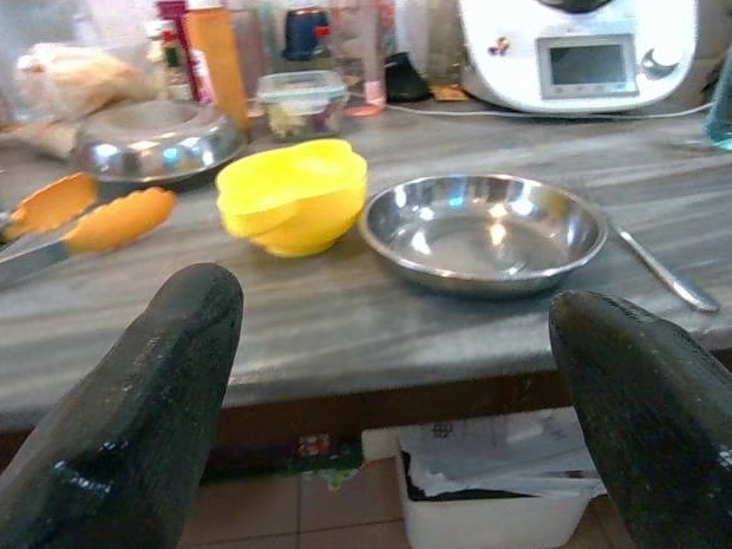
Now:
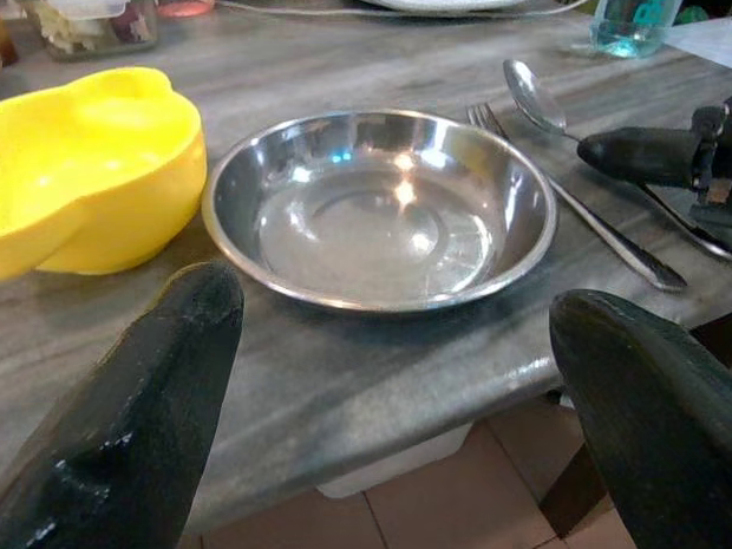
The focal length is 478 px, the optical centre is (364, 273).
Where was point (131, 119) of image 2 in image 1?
[323, 168]
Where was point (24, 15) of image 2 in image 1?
[261, 114]
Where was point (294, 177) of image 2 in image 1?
[422, 214]
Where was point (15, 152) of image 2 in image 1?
[257, 182]
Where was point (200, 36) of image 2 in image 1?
[370, 128]
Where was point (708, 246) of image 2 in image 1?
out of view
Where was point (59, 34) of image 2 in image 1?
[279, 125]
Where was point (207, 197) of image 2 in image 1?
[362, 216]
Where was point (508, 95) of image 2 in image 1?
[609, 175]
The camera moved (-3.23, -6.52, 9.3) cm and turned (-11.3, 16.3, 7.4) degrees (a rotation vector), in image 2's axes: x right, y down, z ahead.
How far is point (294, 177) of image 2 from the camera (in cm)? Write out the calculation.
In image 1: (422, 214)
Lens distortion: small
With the camera's turn undone = (422, 214) rotated by (11.3, -16.3, -7.4) degrees = (269, 115)
Parallax in y = 115 - 177 = -62 px
Pixels from centre = 115 - 273 = -158 px
Depth = (focal length * move down - pixels from centre * move ahead) / parallax = (478 * (-6.52) - (-158) * 9.3) / (-62) = (-3116.56 - (-1469.4)) / (-62) = -1647.16 / (-62) = 26.6 cm
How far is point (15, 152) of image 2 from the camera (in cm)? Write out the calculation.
In image 1: (257, 182)
Lens distortion: small
With the camera's turn undone = (257, 182) rotated by (11.3, -16.3, -7.4) degrees = (67, 88)
Parallax in y = 88 - 152 = -64 px
Pixels from centre = 88 - 273 = -185 px
Depth = (focal length * move down - pixels from centre * move ahead) / parallax = (478 * (-6.52) - (-185) * 9.3) / (-64) = (-3116.56 - (-1720.5)) / (-64) = -1396.06 / (-64) = 21.8 cm
